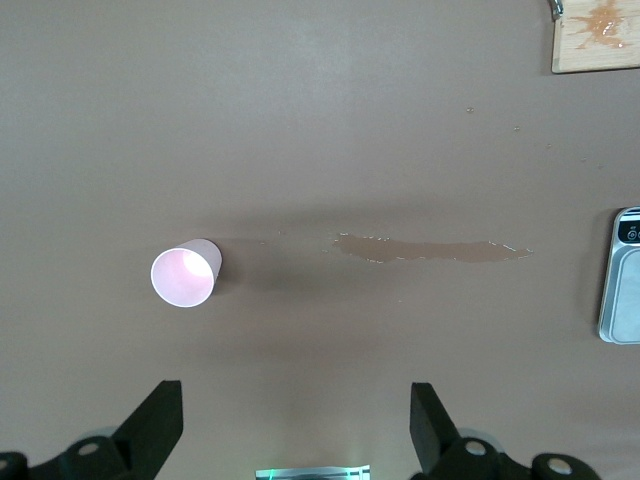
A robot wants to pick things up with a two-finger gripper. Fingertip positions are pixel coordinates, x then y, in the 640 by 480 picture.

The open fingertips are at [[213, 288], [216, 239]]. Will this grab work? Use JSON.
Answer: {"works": false, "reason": "blocked"}

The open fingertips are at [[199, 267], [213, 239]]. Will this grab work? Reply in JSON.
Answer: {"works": true}

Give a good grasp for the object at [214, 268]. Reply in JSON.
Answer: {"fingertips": [[201, 276], [214, 235]]}

